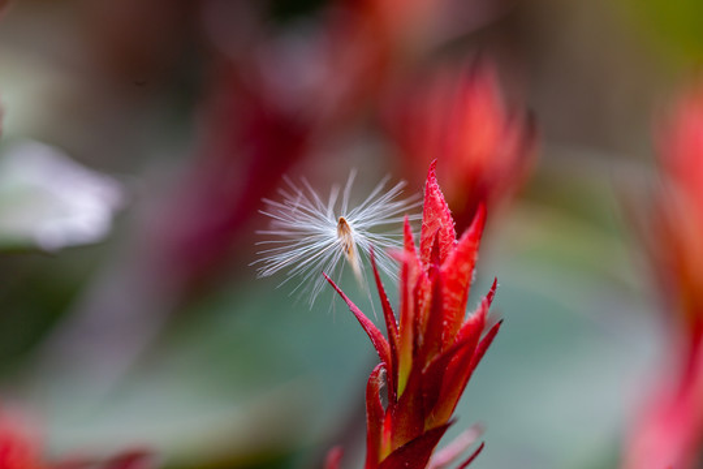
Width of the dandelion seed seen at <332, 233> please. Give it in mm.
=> The span of the dandelion seed seen at <332, 233> from edge to edge is 12 mm.
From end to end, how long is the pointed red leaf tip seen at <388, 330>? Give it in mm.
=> The longest visible dimension of the pointed red leaf tip seen at <388, 330> is 13 mm.
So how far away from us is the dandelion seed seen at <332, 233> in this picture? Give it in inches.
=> The dandelion seed seen at <332, 233> has a depth from the camera of 5.6 in.
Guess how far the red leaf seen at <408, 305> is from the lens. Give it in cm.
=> Along the camera's viewing axis, the red leaf seen at <408, 305> is 11.6 cm out.
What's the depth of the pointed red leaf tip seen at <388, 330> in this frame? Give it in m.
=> From the lens, the pointed red leaf tip seen at <388, 330> is about 0.117 m away.
